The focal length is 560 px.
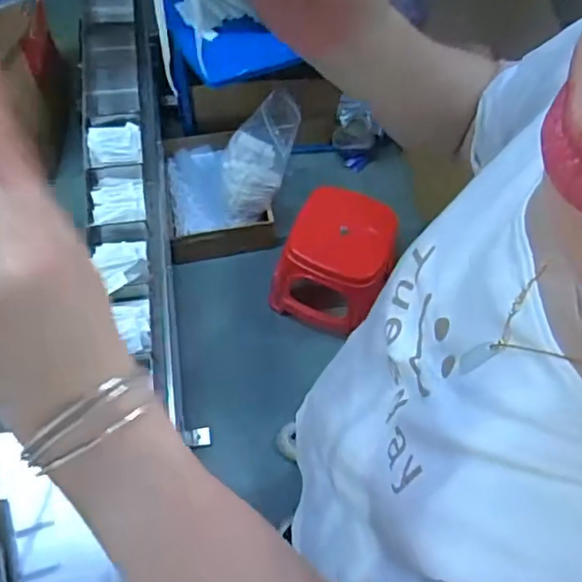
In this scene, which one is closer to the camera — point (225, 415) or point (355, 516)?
point (355, 516)

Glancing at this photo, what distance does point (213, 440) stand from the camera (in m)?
1.348

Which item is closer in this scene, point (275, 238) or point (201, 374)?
point (201, 374)

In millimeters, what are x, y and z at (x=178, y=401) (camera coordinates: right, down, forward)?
(-274, 270, 1359)

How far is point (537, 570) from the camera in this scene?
0.645ft

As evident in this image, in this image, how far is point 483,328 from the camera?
0.264 m

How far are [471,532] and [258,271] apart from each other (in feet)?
4.453

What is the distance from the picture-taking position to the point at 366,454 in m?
0.346

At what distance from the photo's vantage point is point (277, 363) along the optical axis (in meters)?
1.457

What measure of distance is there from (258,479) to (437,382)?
1.121 metres

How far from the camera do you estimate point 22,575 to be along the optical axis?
1.212ft

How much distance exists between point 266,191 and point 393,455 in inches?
47.75

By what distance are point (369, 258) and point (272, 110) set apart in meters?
0.474

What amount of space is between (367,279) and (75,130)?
888mm

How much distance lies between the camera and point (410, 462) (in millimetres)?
289

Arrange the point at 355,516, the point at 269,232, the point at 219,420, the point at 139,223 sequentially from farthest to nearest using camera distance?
the point at 269,232
the point at 219,420
the point at 139,223
the point at 355,516

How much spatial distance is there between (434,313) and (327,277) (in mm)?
961

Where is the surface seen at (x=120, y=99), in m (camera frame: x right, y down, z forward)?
(-0.410, -0.459, 1.340)

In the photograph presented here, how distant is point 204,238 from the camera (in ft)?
4.819

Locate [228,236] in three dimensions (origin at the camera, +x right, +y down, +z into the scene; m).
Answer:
(-0.175, -0.153, 1.567)

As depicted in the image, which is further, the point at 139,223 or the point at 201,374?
the point at 201,374

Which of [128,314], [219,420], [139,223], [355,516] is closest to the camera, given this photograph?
[355,516]

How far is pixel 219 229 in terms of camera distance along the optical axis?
1.460 m
